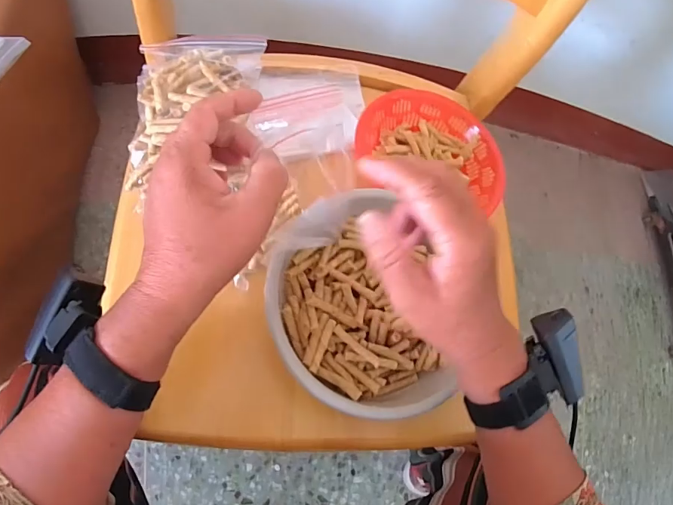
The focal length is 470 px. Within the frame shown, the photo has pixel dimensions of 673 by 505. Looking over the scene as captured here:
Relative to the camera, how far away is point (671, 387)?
0.993m

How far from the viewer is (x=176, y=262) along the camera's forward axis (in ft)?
0.807

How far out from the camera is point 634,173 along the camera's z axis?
1.158m

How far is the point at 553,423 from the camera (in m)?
0.291

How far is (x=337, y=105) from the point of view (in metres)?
0.510

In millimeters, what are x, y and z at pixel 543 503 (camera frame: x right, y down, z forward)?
(156, 178, 279)

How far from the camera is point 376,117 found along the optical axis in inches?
18.52

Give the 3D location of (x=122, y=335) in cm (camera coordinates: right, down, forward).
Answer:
(-12.0, 4.5, 23.7)

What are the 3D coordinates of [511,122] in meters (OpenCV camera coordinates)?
(0.469, -0.350, 1.147)

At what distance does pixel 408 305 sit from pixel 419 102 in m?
0.295

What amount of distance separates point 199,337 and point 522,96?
40.33 inches

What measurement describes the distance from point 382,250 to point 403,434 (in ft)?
0.744

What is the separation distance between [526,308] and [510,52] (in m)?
0.666

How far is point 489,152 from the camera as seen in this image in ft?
1.592

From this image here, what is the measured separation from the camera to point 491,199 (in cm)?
46.6

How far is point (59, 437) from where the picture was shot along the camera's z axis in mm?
219
